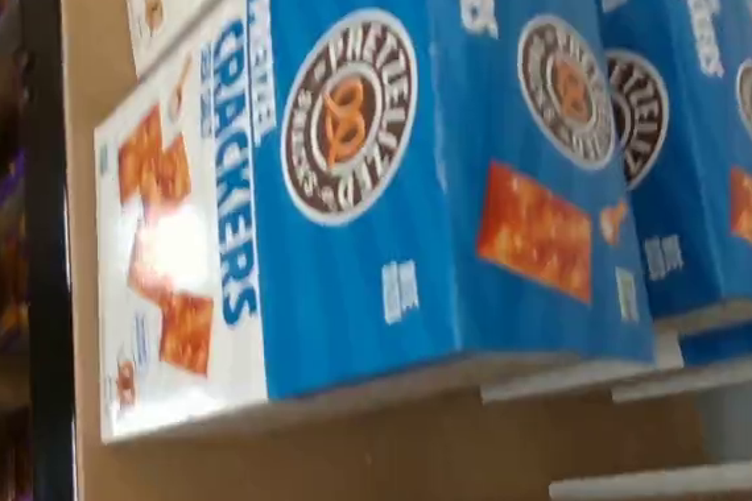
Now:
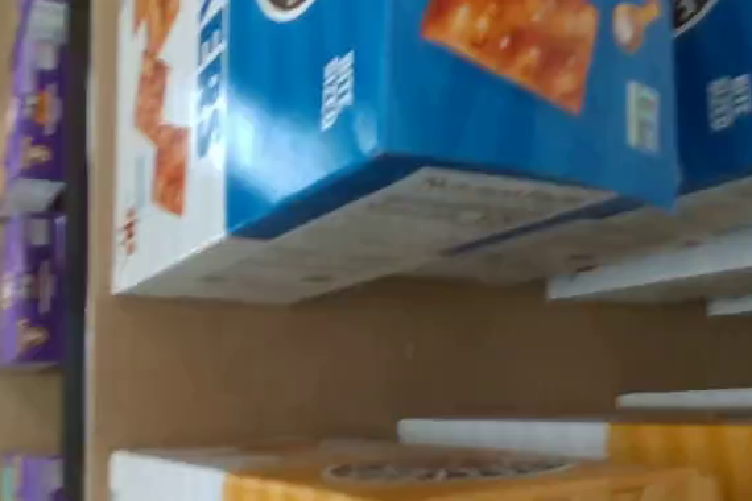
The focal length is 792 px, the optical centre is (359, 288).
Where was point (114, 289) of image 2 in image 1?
[106, 439]
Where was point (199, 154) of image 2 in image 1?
[227, 324]
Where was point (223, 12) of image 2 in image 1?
[251, 204]
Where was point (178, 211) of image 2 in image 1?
[201, 371]
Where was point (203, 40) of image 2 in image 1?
[225, 223]
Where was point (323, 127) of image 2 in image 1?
[387, 322]
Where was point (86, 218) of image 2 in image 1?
[65, 368]
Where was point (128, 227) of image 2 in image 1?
[123, 378]
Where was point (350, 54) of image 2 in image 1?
[410, 264]
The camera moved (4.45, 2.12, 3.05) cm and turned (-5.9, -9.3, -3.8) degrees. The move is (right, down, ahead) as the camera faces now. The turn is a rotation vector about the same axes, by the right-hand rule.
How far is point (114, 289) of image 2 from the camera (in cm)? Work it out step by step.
Same point in image 1: (106, 439)
Lens distortion: small
Corrected for the turn = (106, 439) rotated by (5.9, 9.3, 3.8) degrees = (238, 340)
Disparity in x = 238 - 114 = 124 px
Pixels from centre = 238 - 359 = -121 px
Depth = (focal length * move right - pixels from centre * move ahead) / disparity = (792 * 4.45 - (-121) * 3.05) / 124 = (3524.4 - (-369.05)) / 124 = 3893.45 / 124 = 31.4 cm
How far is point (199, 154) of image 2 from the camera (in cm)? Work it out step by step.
Same point in image 1: (227, 324)
Lens distortion: small
Corrected for the turn = (227, 324) rotated by (5.9, 9.3, 3.8) degrees = (357, 238)
Disparity in x = 357 - 199 = 158 px
Pixels from centre = 357 - 359 = -2 px
Depth = (focal length * move right - pixels from centre * move ahead) / disparity = (792 * 4.45 - (-2) * 3.05) / 158 = (3524.4 - (-6.1)) / 158 = 3530.5 / 158 = 22.3 cm
